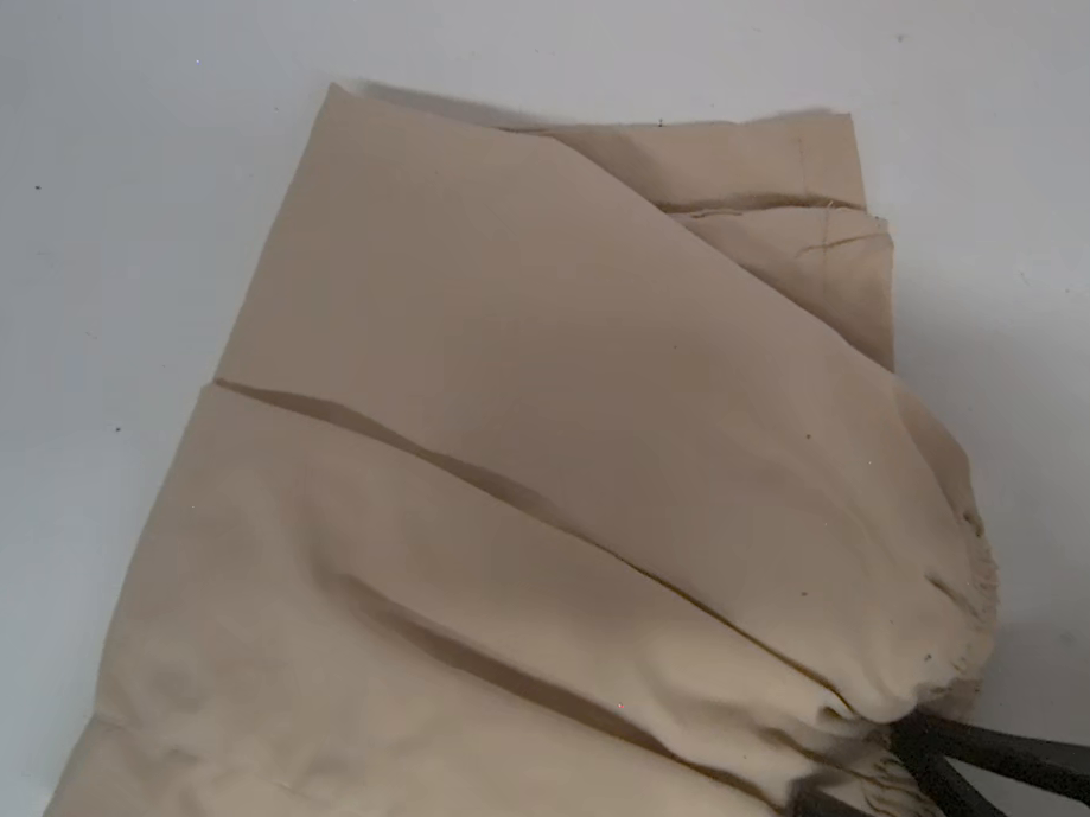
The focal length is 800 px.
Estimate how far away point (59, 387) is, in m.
0.293
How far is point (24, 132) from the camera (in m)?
0.318
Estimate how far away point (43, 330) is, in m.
0.298
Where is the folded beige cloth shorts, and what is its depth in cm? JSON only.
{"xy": [480, 624], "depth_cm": 25.3}
